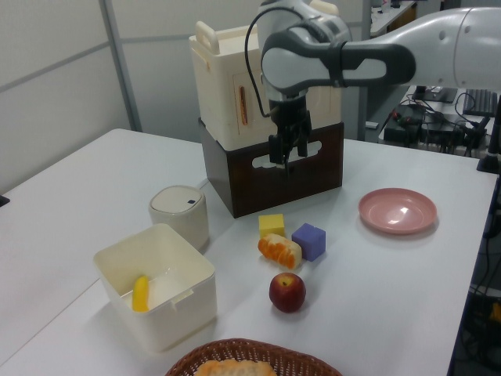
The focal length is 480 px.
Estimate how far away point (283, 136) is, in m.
0.965
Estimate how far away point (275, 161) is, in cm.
97.0
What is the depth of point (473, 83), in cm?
65.4
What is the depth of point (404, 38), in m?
0.667
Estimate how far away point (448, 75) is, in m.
0.666
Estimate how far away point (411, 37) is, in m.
0.665
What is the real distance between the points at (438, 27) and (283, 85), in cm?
24.8
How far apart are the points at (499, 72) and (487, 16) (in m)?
0.076
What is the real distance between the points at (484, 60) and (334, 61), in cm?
20.3
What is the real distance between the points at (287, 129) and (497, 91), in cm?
40.6
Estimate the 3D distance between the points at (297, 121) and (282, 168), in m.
0.103
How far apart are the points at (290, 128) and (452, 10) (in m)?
0.388
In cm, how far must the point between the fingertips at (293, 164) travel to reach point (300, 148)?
4.7
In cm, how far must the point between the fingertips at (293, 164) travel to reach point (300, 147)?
4.8
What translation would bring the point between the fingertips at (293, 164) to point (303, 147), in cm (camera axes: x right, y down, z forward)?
2.2, -3.9, 1.7
